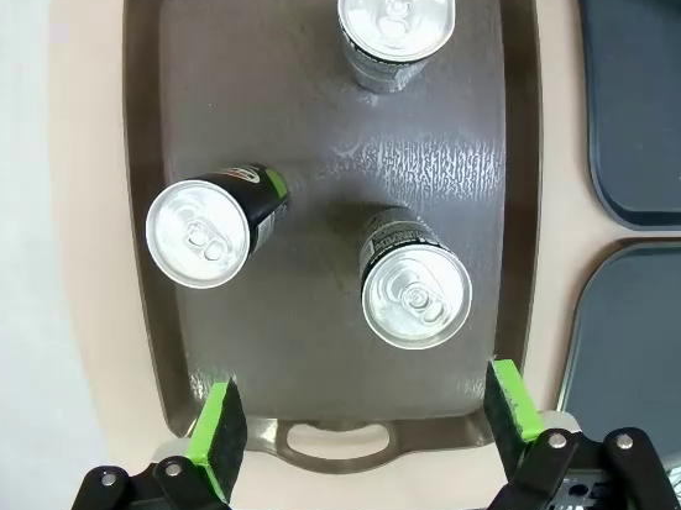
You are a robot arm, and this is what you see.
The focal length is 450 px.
camera distance the spot at (465,345) minus the cans seen at (204,232)	140 mm
camera distance the spot at (266,509) minus the spot at (502,282)	80 mm
3D dist the spot at (465,345) to the cans seen at (204,232)	228 mm
distance between the spot at (31,383) and the spot at (449,292)	426 mm
